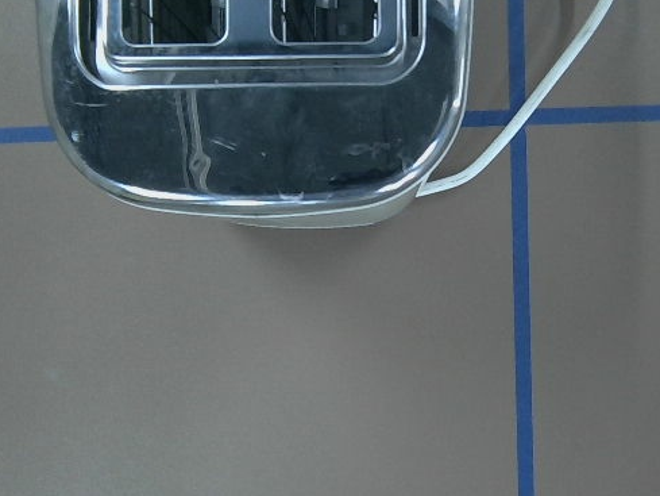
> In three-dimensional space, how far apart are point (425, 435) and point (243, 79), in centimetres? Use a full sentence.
The distance of point (425, 435) from point (243, 79) is about 26.7 centimetres.
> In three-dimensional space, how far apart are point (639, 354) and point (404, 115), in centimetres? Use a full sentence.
The distance of point (639, 354) from point (404, 115) is about 26.4 centimetres.
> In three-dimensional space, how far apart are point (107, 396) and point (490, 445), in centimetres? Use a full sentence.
The distance of point (107, 396) from point (490, 445) is about 25.0 centimetres.
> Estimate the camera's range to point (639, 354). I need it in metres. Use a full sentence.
From the lens, point (639, 354) is about 0.383 metres away.
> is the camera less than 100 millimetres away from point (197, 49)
No
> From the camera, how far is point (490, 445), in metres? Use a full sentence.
Point (490, 445) lies at roughly 0.391 metres from the camera.
